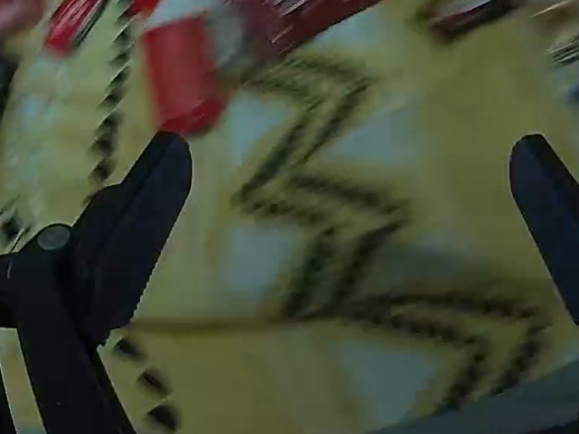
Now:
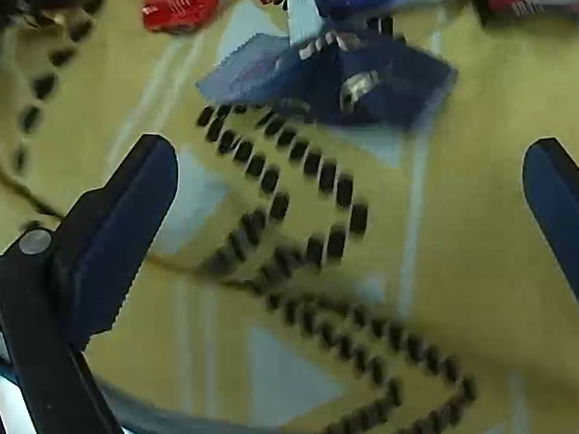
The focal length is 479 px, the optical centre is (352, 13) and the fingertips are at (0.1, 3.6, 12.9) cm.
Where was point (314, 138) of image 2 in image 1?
[341, 172]
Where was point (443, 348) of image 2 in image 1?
[507, 292]
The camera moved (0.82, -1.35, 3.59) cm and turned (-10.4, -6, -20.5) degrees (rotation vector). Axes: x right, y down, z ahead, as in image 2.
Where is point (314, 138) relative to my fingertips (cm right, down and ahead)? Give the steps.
In image 1: (341, 172)
Lens distortion: small
Without the rotation = (341, 172) rotated by (10.4, 6, 20.5) degrees = (352, 77)
Disparity in y = 77 - 138 = -61 px
Pixels from centre = 77 - 13 = 64 px
Depth = (focal length * move down - pixels from centre * move ahead) / disparity = (479 * (-1.35) - 64 * 3.59) / (-61) = (-646.65 - 229.76) / (-61) = -876.41 / (-61) = 14.4 cm
Right of the camera ~ -1.2 cm
Down from the camera ~ 3.9 cm
From the fingertips = (right, down, depth) - fingertips = (-1.2, 3.9, 14.4) - (0.1, 3.6, 12.9) = (-1.3, 0.3, 1.5) cm
If I closed now, would that point be between the fingertips? maybe
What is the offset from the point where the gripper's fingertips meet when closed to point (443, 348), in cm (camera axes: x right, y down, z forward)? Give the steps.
In image 1: (507, 292)
Lens distortion: too large to triangulate
Depth ~ 11.0 cm
Right of the camera ~ 2.6 cm
Down from the camera ~ 9.5 cm
From the fingertips = (right, down, depth) - fingertips = (2.6, 9.5, 11.0) - (0.1, 3.6, 12.9) = (2.5, 5.9, -1.9) cm
If I closed now, would that point be between the fingertips? no
